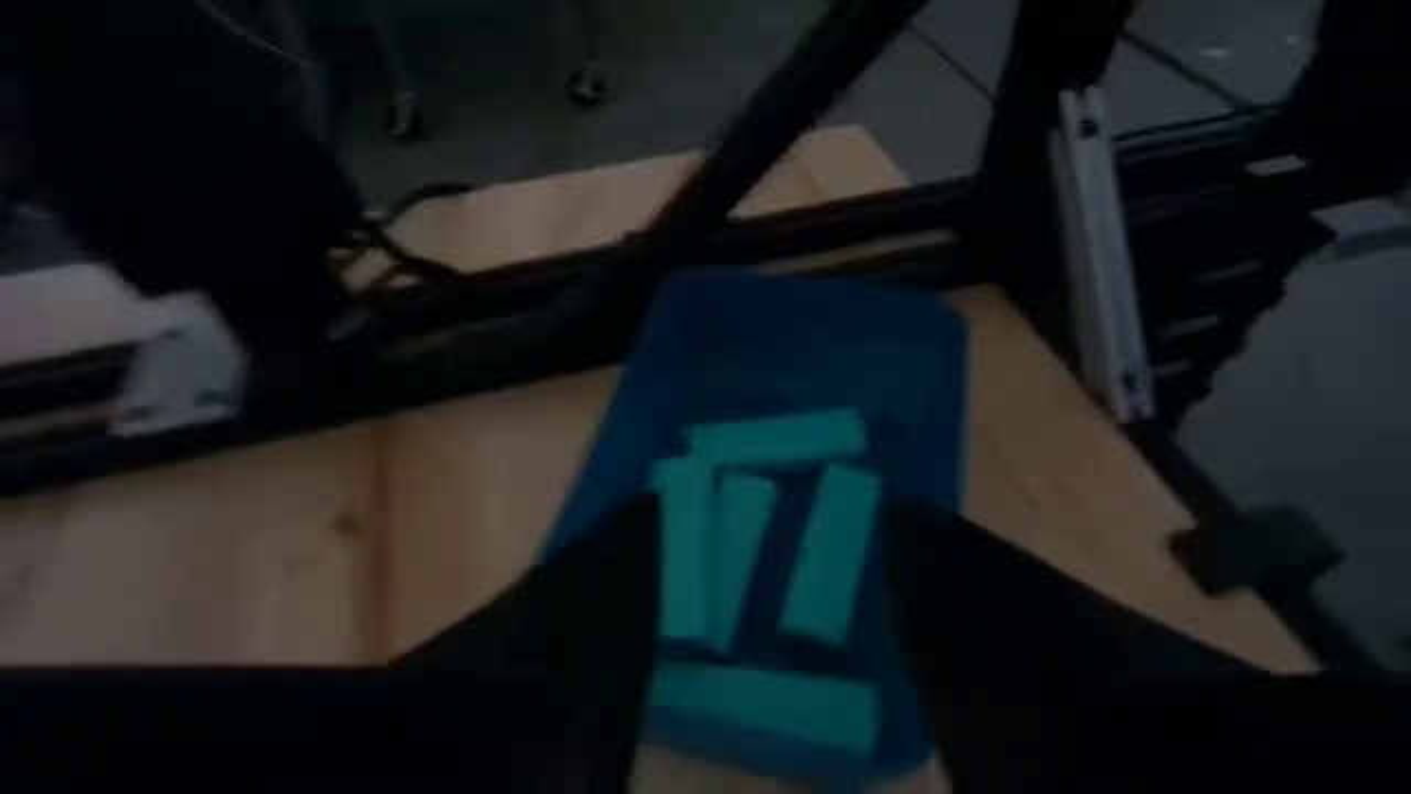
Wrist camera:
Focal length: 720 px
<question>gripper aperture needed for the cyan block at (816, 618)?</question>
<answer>about 23 mm</answer>
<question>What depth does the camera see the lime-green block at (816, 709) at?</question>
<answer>about 230 mm</answer>
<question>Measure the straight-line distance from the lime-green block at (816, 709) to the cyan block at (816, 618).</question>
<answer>about 28 mm</answer>
